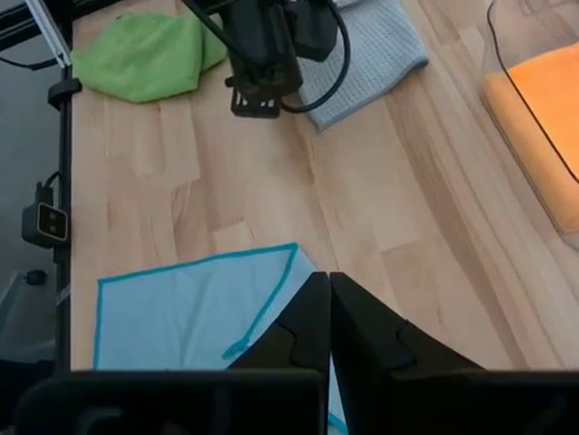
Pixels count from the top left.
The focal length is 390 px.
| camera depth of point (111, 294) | 477 mm. |
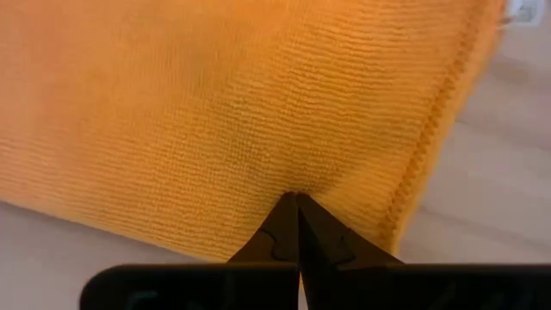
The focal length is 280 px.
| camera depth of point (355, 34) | 104 mm. |
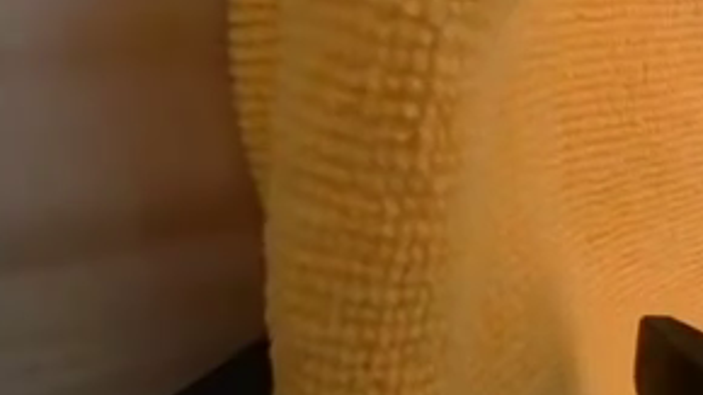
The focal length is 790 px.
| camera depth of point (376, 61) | 72 mm. |
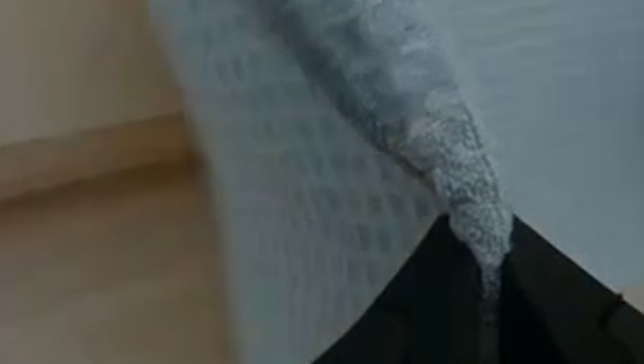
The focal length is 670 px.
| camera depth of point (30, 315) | 201 mm. |
